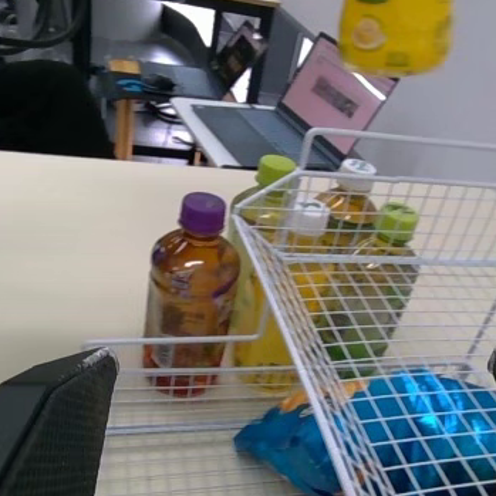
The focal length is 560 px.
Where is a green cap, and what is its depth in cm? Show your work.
Pixel: (397, 219)
Endpoints: (389, 240), (403, 204)
Size in the image = √((403 − 389)² + (240 − 204)²) = 39 px
Actual size ≈ 2.8 cm
Distance = focal length × actual size / size in the image = 560 × 2.8 / 39 = 40.2 cm
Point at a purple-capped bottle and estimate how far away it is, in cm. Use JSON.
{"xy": [195, 272], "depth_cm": 35.9}
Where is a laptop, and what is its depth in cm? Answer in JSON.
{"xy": [330, 97], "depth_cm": 122.2}
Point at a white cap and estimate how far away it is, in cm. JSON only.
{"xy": [309, 218], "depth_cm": 35.3}
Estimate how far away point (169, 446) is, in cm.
38.0
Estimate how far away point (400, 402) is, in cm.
29.8
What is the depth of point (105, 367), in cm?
9.6
